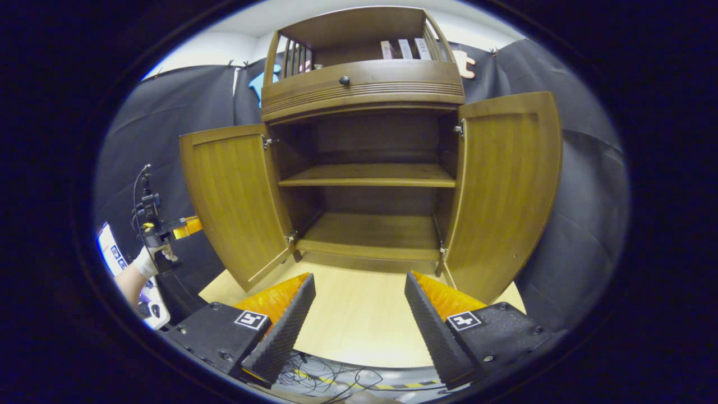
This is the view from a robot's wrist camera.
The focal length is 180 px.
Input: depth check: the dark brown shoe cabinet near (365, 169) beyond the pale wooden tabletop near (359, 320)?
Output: yes
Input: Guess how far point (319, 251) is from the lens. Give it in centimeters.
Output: I'd estimate 57.8 centimeters.
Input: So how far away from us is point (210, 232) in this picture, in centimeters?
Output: Somewhere near 29.2 centimeters.
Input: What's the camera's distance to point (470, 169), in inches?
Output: Estimated at 12.4 inches.
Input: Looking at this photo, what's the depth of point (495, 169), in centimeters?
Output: Roughly 22.8 centimeters.
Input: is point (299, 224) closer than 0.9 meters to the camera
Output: yes
